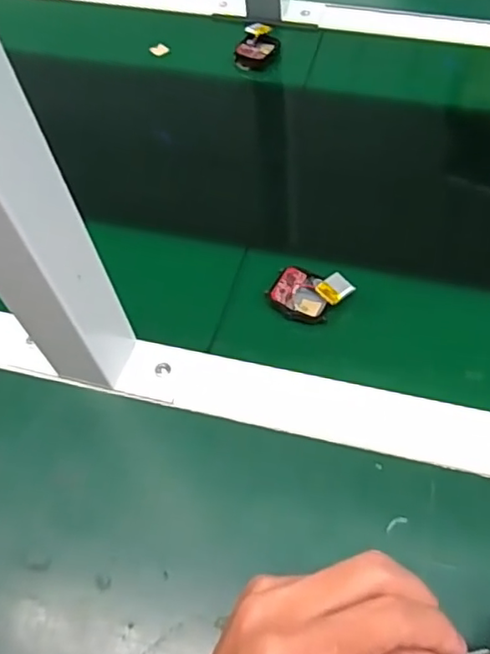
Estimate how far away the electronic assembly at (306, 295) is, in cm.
42.1
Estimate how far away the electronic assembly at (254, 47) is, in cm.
59.8
